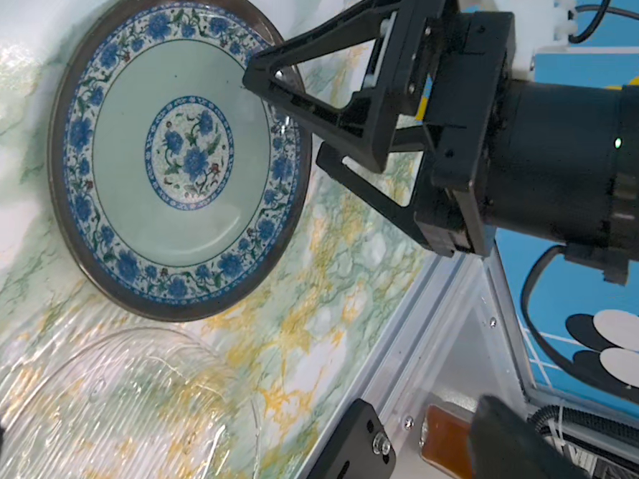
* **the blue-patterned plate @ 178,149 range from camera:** 9.0 inches.
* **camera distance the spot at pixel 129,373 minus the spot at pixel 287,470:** -3.9 inches.
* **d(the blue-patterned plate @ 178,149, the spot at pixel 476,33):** 5.4 inches.
